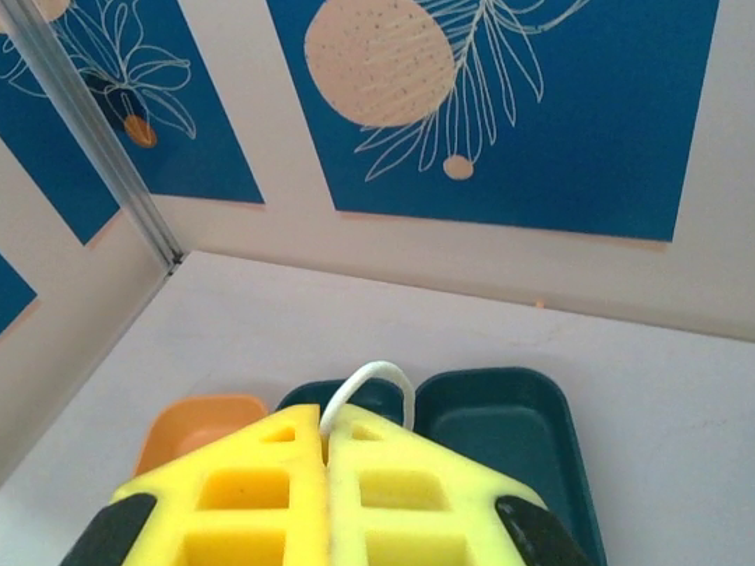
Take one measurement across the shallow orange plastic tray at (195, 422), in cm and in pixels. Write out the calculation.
Physical size ≈ 14.5 cm
Opposite edges: (144, 445), (251, 395)
Size in pixels = sqrt((251 - 144)^2 + (445 - 395)^2) = 118 px
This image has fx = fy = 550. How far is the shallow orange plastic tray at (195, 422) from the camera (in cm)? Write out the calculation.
Depth = focal length * physical size / size in pixels = 550 * 14.5 / 118 = 67.6 cm
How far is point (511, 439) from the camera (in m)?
0.609
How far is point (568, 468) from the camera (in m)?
0.546
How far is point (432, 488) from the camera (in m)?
0.071
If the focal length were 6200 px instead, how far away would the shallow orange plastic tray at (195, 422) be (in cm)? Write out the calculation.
Depth = focal length * physical size / size in pixels = 6200 * 14.5 / 118 = 761.9 cm
